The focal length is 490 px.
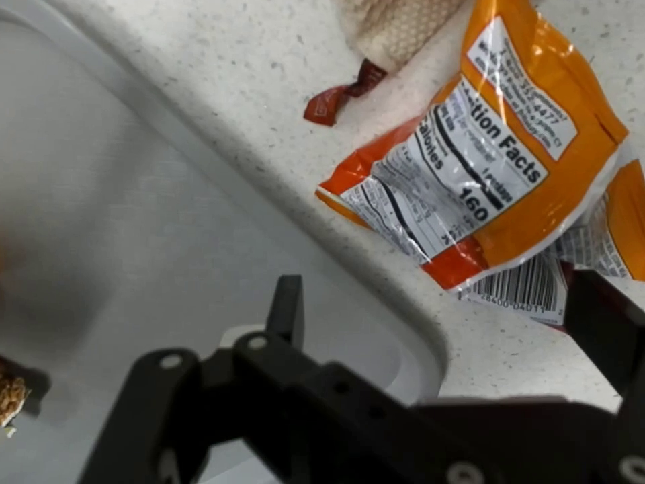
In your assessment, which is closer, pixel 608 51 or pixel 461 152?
pixel 461 152

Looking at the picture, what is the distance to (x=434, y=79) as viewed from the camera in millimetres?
187

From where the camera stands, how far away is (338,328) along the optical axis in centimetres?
26.0

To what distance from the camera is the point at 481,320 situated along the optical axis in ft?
0.823

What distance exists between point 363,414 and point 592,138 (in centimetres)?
9.7

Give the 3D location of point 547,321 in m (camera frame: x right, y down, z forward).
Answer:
(0.085, 0.030, 0.183)

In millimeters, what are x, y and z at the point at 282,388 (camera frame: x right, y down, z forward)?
(-8, 28, 95)

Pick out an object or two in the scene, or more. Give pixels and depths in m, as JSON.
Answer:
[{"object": "crumpled orange snack bag", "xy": [494, 175], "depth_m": 0.137}, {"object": "grey tray", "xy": [130, 202], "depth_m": 0.229}]

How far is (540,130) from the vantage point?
0.129m

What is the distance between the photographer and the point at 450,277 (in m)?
0.177

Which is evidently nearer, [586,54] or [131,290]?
[586,54]

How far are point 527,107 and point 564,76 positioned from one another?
0.041 ft

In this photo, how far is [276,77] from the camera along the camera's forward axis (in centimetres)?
19.3

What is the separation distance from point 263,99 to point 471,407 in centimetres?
14.6

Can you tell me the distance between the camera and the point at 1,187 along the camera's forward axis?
23.3cm

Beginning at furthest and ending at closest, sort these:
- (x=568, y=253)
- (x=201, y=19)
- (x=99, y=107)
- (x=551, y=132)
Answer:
1. (x=99, y=107)
2. (x=201, y=19)
3. (x=568, y=253)
4. (x=551, y=132)

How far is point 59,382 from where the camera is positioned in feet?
1.015

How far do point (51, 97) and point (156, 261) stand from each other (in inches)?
3.34
